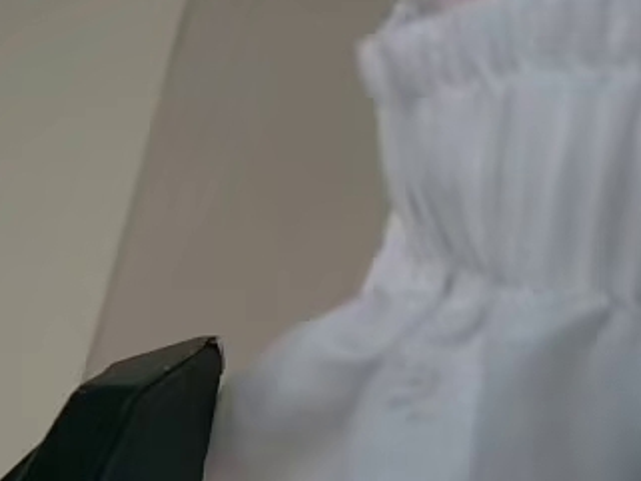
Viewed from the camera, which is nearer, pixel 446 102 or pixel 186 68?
pixel 446 102

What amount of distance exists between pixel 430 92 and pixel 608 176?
0.069 ft

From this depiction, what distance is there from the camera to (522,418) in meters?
0.07

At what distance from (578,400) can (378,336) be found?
0.091 ft

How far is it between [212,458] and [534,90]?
0.06 m

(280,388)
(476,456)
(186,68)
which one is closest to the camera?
(476,456)

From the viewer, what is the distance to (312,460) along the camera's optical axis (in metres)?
0.09

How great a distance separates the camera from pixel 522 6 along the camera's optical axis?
0.244 ft

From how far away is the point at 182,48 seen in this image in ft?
1.44

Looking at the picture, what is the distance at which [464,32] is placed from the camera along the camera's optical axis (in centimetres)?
7.9

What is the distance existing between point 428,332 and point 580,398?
0.02 m

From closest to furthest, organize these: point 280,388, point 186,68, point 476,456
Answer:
point 476,456, point 280,388, point 186,68

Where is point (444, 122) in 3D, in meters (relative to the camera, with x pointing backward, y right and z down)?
(-0.081, 0.013, -0.012)

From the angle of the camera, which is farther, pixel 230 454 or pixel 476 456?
pixel 230 454

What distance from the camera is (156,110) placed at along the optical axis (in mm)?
410

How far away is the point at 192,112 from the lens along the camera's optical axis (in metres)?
0.39

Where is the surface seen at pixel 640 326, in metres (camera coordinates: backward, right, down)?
(-0.070, 0.029, 0.008)

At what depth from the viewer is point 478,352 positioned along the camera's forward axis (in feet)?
0.23

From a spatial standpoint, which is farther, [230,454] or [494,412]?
[230,454]

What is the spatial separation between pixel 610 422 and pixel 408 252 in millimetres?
33

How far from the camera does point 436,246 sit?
8.5cm

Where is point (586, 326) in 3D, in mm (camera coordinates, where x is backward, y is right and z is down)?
(-69, 24, 8)

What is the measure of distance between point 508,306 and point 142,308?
0.855ft
